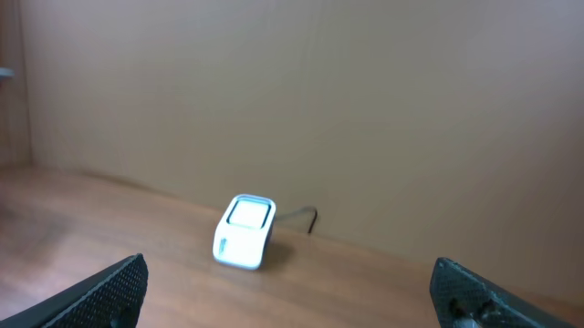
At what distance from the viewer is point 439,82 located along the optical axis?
540mm

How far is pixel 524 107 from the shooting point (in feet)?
1.674

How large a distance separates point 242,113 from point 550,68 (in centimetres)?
57.4

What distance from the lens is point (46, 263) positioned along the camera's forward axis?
0.456m

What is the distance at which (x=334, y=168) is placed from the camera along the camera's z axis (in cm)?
63.5

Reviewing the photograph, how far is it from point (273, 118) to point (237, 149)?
0.383ft

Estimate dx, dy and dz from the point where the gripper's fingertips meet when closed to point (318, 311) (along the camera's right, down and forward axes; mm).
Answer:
(43, 186, 345)

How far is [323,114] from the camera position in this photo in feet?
2.021

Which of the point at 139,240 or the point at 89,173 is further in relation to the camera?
the point at 89,173

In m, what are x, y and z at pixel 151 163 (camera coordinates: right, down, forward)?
(-0.367, 0.001, 0.783)

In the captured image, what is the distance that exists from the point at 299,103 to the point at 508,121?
38.7cm

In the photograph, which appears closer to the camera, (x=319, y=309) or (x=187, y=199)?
(x=319, y=309)

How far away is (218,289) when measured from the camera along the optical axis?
1.497ft

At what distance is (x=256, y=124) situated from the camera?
667 mm

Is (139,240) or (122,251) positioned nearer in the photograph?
(122,251)

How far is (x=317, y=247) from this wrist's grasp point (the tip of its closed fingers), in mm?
558

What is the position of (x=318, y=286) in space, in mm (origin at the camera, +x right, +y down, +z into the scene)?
(50, 208, 496)

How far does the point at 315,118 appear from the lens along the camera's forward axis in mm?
624

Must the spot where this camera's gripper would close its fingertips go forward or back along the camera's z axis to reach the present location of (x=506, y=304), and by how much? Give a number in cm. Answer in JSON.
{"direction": "back", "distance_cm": 3.1}

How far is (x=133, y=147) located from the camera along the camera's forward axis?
78.8 cm

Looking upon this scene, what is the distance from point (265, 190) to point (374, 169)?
0.254m

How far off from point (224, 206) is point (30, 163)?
2.078 ft

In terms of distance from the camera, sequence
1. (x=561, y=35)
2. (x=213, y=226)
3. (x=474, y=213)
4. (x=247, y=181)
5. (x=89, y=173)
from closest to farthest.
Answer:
(x=561, y=35), (x=474, y=213), (x=213, y=226), (x=247, y=181), (x=89, y=173)

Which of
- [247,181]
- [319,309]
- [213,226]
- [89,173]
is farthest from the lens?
[89,173]

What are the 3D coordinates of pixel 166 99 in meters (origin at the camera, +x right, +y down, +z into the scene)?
(-0.301, -0.156, 0.724)

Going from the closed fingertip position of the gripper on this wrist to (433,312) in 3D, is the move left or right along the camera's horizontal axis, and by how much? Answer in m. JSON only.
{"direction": "right", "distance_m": 0.233}

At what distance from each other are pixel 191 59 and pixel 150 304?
1.686 ft
